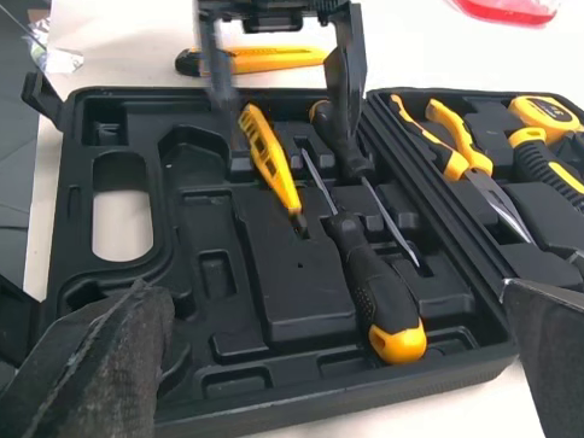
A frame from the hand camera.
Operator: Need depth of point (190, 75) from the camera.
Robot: Around 0.400 metres.
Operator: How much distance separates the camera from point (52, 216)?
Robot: Around 0.245 metres.
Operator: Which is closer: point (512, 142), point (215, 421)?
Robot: Point (215, 421).
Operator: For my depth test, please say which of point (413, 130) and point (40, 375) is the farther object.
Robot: Point (413, 130).
